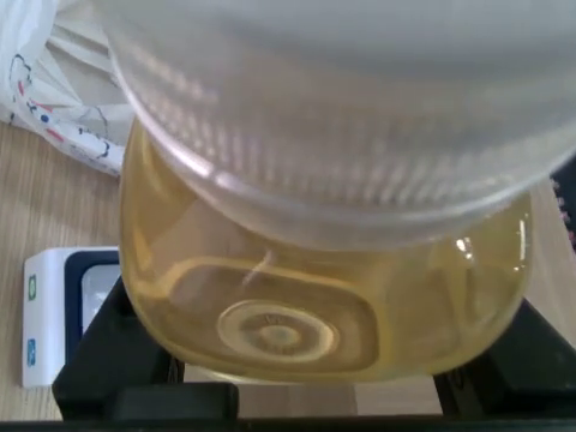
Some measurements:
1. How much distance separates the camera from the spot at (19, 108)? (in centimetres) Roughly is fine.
It's about 28 centimetres away.
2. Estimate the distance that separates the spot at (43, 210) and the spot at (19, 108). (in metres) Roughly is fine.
Close to 0.08 metres.
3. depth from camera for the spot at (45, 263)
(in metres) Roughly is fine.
Looks like 0.27 metres.
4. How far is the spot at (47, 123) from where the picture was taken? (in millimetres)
About 272 millimetres.
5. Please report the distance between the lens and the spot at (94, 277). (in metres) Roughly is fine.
It's about 0.28 metres away.
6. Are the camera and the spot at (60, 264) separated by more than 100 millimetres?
Yes.
